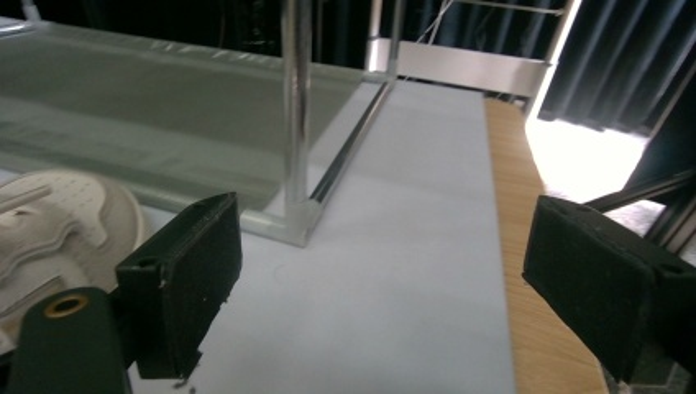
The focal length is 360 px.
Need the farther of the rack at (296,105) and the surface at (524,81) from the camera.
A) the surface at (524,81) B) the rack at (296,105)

A) the surface at (524,81)

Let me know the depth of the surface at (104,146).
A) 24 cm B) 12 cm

A) 24 cm

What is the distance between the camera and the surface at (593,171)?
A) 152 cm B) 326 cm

A) 152 cm

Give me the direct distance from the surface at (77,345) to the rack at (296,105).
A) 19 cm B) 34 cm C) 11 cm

C) 11 cm

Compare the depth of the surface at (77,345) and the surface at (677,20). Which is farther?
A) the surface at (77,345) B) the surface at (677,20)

B) the surface at (677,20)

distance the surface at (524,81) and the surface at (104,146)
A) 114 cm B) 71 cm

A) 114 cm

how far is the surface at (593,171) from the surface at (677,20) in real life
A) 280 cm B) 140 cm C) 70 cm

C) 70 cm

